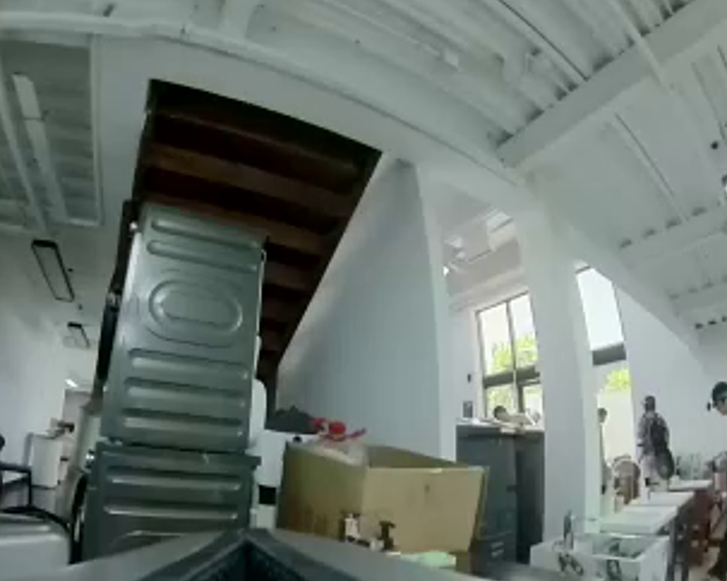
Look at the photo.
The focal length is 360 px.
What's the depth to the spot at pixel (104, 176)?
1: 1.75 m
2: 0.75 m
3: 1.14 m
1
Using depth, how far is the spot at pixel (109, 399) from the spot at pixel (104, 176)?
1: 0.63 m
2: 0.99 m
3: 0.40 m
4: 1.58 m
4
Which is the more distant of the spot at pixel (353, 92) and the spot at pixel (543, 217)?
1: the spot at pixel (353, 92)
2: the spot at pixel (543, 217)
2
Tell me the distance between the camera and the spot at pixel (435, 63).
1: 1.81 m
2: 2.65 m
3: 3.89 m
1
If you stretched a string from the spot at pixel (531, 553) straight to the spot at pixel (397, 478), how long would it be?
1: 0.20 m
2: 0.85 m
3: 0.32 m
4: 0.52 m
2
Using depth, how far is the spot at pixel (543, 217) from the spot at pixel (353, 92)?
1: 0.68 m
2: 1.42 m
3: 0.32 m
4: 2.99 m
2
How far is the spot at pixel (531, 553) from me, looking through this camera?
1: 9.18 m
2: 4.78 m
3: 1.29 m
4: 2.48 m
3
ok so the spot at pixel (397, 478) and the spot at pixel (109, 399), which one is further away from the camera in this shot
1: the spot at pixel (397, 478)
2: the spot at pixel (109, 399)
1
